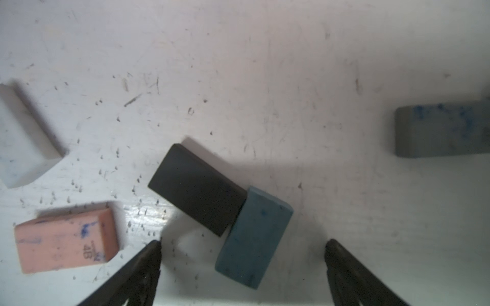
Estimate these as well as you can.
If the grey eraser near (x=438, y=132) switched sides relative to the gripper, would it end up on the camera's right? no
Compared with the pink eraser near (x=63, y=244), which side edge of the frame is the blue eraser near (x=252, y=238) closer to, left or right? right
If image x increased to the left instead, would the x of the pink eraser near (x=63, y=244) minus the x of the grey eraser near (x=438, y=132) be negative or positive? positive
